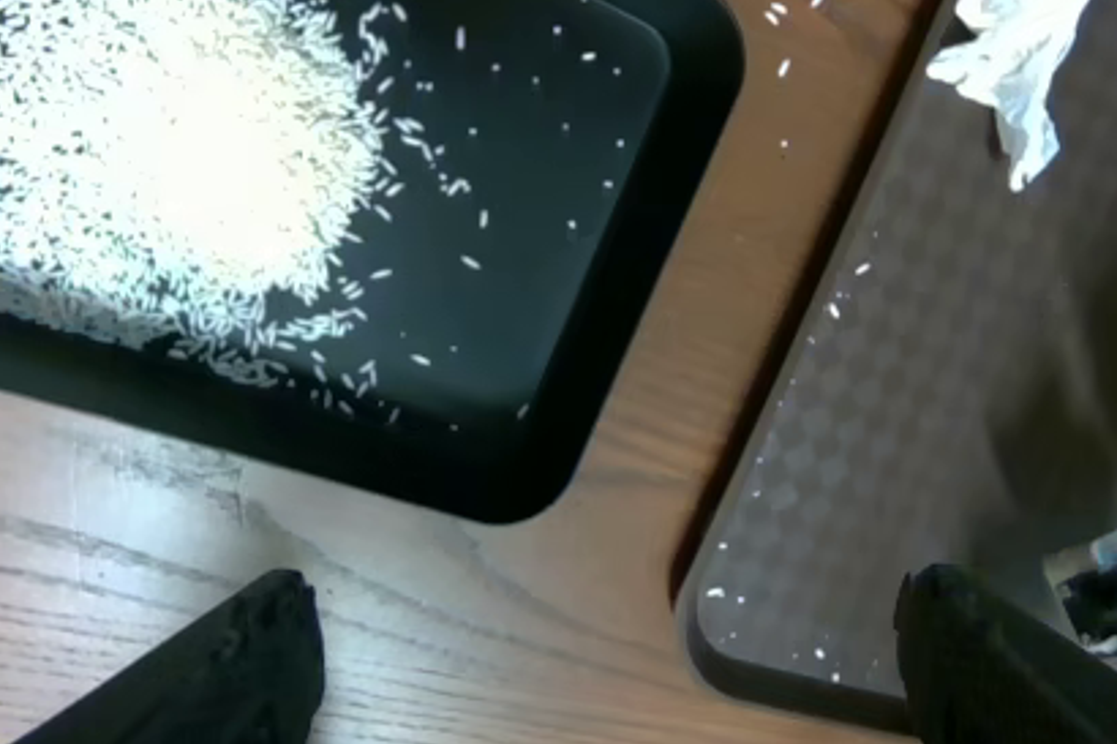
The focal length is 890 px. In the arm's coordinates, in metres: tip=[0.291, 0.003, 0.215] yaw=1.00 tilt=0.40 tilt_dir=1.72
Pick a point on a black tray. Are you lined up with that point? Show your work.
Black tray: pixel (587, 148)
Where the gripper would land: (401, 278)
Gap right in the picture ≈ 0.065 m
Gap up in the picture ≈ 0.044 m
Picture right, in the arm's axes = (cos(yaw), sin(yaw)) = (cos(1.00), sin(1.00)) = (0.540, 0.841)
Picture up, in the arm's axes = (-sin(yaw), cos(yaw)) = (-0.841, 0.540)
Move = gap right · picture right + gap up · picture up = 0.065 · (0.540, 0.841) + 0.044 · (-0.841, 0.540) = (-0.002, 0.078) m
Target = tip + move = (0.291, 0.003) + (-0.002, 0.078) = (0.289, 0.081) m
Length of the move = √((-0.002)² + 0.078²) = 0.078 m
Lined up (within 0.02 m)? 0.078 ≥ 0.02, so no
